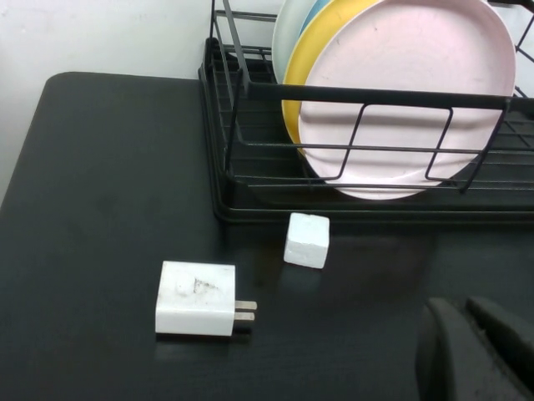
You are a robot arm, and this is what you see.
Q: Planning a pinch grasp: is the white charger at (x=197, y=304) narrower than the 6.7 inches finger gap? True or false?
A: true
